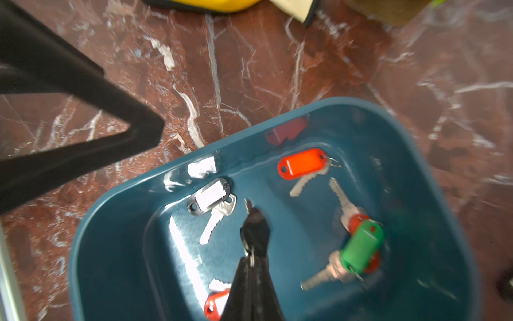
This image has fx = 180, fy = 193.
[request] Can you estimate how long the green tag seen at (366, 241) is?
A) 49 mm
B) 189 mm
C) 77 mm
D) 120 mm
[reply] A
